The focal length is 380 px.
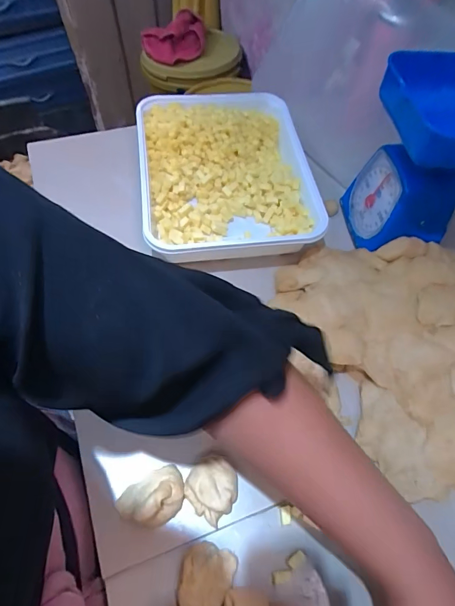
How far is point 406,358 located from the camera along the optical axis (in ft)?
1.350

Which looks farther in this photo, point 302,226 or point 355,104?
point 355,104

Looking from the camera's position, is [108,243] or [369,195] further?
[369,195]

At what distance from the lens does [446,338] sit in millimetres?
410

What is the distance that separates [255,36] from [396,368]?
3.126 feet

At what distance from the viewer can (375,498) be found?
0.878ft

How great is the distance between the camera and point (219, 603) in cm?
31.0

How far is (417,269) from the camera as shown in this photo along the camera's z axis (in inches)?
17.88

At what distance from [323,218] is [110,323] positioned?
359mm

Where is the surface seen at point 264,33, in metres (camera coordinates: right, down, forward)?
(0.092, -0.676, 0.952)

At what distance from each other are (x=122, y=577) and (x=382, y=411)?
0.945 ft

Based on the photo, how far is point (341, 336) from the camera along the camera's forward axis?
42.6cm

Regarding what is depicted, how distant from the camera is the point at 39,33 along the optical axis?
1857 mm

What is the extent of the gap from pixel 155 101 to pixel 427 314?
49.1cm

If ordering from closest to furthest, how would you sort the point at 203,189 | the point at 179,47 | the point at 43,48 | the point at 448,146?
the point at 448,146 → the point at 203,189 → the point at 179,47 → the point at 43,48

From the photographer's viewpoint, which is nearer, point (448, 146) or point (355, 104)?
point (448, 146)

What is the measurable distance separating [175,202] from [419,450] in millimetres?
422

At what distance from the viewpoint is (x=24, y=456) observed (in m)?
0.206

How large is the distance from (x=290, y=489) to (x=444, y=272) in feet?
1.063

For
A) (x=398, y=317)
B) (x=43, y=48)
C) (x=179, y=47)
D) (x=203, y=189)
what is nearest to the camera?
(x=398, y=317)

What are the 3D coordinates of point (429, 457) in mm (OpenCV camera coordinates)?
(198, 152, 373)

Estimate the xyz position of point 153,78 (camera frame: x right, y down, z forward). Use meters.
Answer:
(-0.216, -0.658, 1.110)

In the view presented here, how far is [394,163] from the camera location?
0.468 meters
